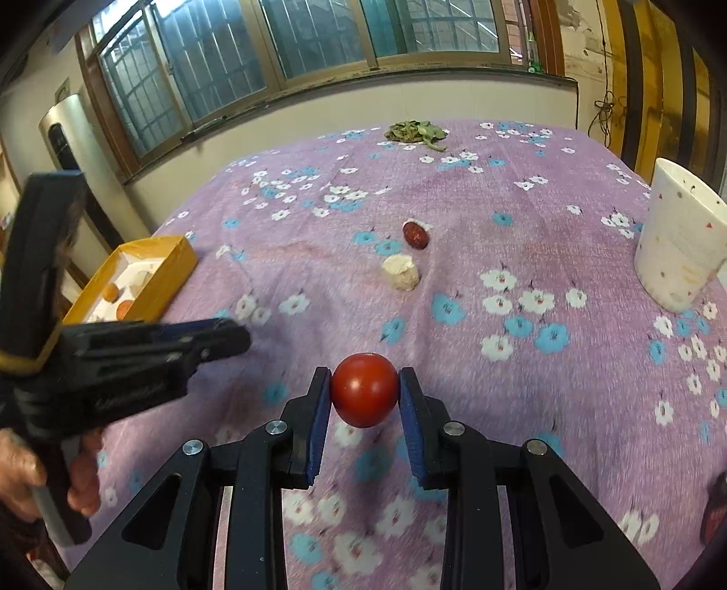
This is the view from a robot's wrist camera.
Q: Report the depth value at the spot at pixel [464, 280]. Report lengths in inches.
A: 7.8
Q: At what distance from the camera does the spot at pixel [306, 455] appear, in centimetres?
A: 6.8
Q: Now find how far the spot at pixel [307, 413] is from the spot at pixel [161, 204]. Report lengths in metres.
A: 2.083
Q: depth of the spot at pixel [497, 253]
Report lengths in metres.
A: 0.208
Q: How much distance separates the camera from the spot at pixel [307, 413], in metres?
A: 0.084
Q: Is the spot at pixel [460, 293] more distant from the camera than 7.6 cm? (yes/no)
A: yes
